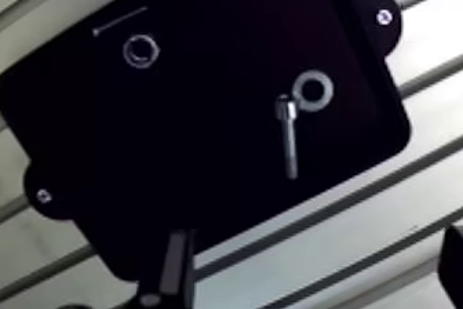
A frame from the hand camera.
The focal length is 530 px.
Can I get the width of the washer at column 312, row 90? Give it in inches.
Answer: 0.9 inches
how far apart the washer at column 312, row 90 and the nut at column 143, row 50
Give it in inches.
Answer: 3.7 inches
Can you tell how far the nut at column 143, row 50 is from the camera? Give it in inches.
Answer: 10.8 inches
